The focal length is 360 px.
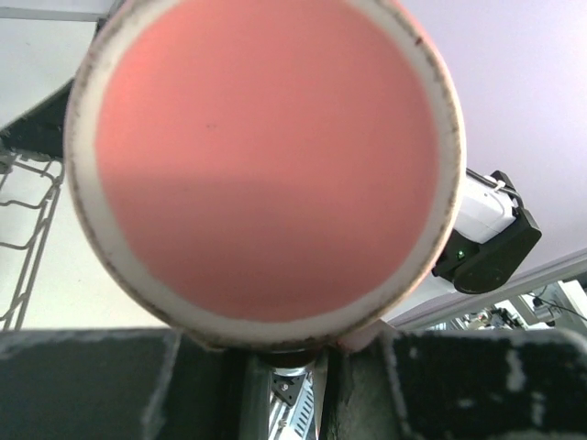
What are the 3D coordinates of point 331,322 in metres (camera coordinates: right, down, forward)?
(0.007, 0.019, 0.068)

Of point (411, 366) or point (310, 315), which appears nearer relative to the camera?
point (411, 366)

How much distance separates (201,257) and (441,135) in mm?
51

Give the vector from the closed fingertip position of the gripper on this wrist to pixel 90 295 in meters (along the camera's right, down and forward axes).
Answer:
(-0.263, 0.078, 0.306)

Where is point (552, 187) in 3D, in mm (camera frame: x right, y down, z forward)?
(515, -67, 709)

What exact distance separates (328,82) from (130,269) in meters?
0.050

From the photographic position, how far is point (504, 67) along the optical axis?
0.639 m

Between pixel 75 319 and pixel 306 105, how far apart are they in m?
0.473

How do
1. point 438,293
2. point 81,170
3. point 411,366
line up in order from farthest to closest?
point 438,293 → point 81,170 → point 411,366

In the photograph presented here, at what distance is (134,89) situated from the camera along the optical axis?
0.067m

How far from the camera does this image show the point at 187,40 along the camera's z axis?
0.218 feet

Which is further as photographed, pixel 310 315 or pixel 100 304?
pixel 100 304

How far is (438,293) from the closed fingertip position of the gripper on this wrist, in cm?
36.2

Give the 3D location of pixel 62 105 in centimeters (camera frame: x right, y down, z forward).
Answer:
(-16.4, -8.1, 24.7)

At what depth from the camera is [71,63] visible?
2.037ft

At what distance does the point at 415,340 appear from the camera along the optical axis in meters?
0.033

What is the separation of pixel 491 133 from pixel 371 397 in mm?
781

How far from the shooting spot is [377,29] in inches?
2.62

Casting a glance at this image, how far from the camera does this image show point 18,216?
43.8 cm

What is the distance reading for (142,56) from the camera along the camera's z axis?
66mm

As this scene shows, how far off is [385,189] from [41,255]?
498mm

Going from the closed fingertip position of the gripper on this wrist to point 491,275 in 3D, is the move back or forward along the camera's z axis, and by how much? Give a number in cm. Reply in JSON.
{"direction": "forward", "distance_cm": 25.7}

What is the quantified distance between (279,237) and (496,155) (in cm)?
77.4

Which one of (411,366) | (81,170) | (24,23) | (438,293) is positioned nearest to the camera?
(411,366)

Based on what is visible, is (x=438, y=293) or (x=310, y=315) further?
(x=438, y=293)

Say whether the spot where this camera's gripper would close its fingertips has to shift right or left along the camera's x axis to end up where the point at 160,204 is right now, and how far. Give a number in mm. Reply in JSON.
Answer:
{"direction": "left", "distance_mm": 23}

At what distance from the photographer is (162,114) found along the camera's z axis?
0.067m
